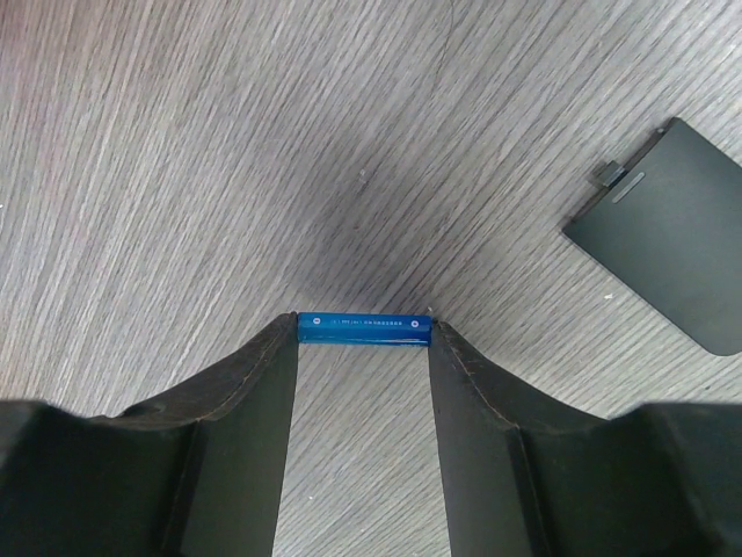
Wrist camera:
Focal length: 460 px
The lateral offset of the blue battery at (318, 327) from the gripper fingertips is 14 millimetres left.
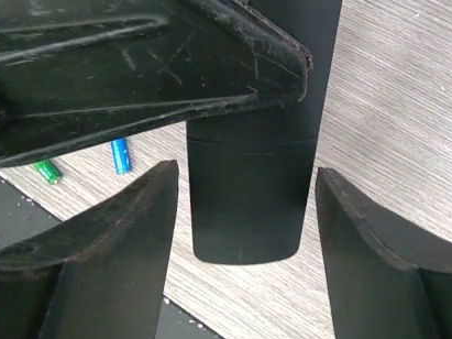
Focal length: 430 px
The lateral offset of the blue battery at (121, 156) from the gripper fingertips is 96 millimetres left.
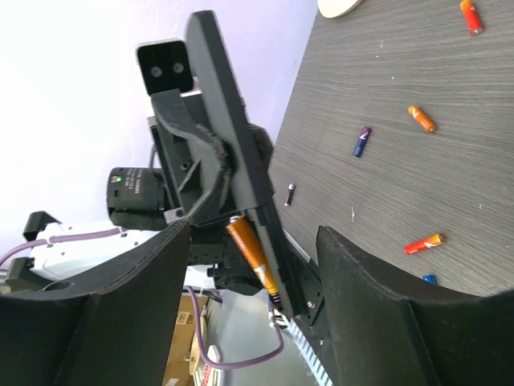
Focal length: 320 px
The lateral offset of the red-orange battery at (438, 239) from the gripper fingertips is 175 millimetres right.
